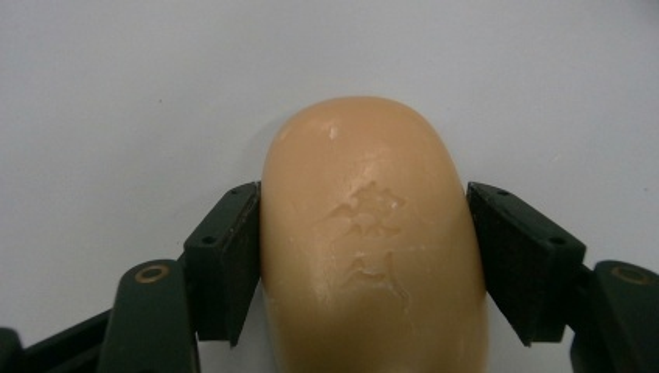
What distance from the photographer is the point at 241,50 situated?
128 mm

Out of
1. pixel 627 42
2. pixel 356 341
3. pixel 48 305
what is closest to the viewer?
pixel 356 341

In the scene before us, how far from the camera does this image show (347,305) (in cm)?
7.1

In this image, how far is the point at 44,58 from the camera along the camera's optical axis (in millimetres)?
126

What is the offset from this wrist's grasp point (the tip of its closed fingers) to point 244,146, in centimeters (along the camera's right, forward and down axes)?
(-3.9, 0.3, -2.1)

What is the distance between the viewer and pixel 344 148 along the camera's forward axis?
0.082m

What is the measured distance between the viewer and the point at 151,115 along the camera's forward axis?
0.393 feet

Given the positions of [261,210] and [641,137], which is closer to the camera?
[261,210]

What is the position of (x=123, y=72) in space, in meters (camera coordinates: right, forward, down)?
(-0.077, 0.125, -0.043)

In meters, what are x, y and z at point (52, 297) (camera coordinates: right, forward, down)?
(-0.084, 0.101, 0.033)

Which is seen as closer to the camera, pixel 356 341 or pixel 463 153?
pixel 356 341

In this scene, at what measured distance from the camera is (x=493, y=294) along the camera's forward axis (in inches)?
3.23

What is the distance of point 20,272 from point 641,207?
0.200 metres

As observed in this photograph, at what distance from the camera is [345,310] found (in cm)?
7.1

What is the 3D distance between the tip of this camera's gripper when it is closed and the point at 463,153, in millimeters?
42

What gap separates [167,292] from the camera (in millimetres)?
60

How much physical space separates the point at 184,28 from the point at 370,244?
11.5 cm

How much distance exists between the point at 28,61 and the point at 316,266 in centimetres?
13.8

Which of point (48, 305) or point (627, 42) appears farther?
point (627, 42)

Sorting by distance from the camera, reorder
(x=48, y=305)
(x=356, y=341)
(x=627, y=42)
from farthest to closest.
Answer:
(x=627, y=42) > (x=48, y=305) > (x=356, y=341)

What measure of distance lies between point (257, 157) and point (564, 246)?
0.293 feet

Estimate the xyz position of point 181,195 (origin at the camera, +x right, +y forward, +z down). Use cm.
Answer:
(-4.9, 11.1, 0.3)

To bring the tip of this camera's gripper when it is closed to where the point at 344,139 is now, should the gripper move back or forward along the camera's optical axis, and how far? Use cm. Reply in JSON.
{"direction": "back", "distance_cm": 3.0}

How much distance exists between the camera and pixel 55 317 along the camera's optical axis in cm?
9.9

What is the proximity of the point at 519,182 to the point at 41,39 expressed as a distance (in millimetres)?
185

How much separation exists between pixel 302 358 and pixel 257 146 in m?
0.070

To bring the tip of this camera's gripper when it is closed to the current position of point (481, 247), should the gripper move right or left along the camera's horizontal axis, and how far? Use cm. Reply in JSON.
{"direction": "right", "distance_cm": 2.9}
